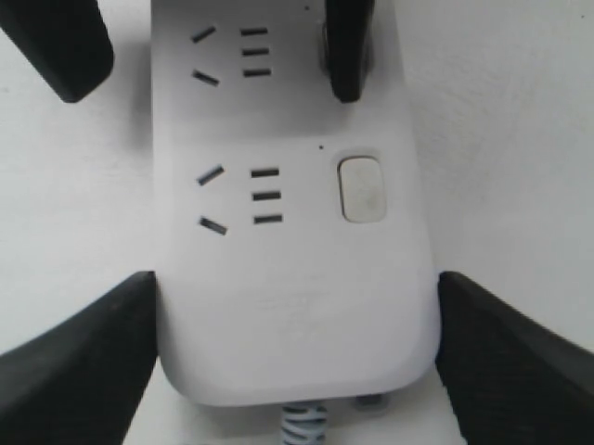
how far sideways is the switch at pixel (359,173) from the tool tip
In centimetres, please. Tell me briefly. Just about 1.4cm to the right.
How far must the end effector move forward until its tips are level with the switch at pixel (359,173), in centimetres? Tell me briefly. Close to 0.8cm.
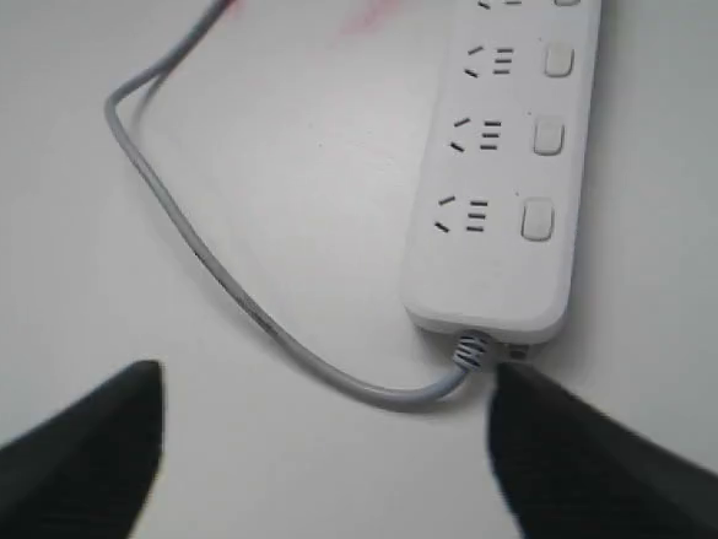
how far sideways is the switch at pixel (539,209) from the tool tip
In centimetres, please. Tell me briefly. Just about 9.0cm to the right.
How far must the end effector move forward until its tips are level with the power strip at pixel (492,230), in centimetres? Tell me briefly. Close to 15.0cm.
